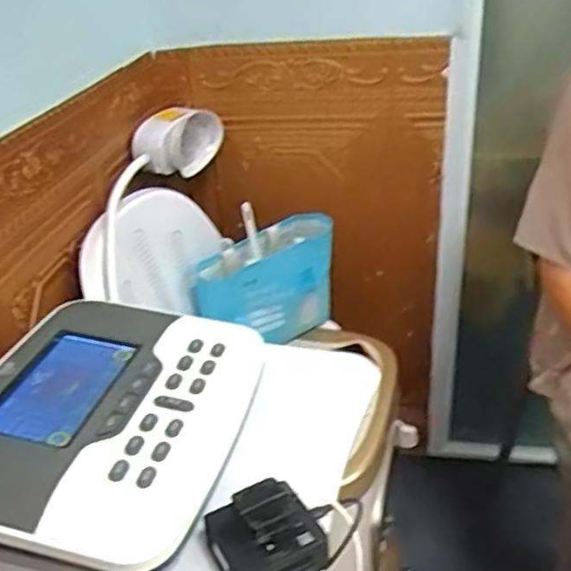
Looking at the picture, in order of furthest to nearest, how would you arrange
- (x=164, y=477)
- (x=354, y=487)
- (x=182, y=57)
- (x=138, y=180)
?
(x=182, y=57)
(x=138, y=180)
(x=354, y=487)
(x=164, y=477)

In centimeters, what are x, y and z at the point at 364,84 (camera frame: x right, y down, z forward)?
(14.1, -35.8, 124.2)

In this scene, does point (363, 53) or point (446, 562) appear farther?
point (446, 562)

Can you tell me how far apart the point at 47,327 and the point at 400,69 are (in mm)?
787

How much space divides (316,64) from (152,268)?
1.553 ft

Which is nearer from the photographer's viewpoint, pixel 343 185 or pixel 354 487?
pixel 354 487

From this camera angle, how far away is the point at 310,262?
3.965 feet

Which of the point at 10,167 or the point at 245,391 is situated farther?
the point at 10,167

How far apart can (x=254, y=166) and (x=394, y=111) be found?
292 millimetres

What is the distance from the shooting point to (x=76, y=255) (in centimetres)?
101.4

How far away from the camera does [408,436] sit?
1.350 meters

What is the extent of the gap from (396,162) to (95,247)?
23.00 inches

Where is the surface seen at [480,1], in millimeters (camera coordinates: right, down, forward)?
(330, -480, 1185)

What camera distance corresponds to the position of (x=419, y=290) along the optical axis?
1412 mm

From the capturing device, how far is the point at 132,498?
52.6 cm

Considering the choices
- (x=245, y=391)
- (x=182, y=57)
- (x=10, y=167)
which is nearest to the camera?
(x=245, y=391)

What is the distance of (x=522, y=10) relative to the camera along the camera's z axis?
1.230 m

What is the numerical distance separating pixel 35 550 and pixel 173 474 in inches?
4.51

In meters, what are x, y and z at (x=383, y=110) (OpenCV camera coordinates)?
(0.176, -0.316, 1.258)

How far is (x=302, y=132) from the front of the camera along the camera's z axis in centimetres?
131.6

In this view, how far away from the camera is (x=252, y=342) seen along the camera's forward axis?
28.97 inches

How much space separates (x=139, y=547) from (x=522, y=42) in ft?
3.668

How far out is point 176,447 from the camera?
57.5 cm
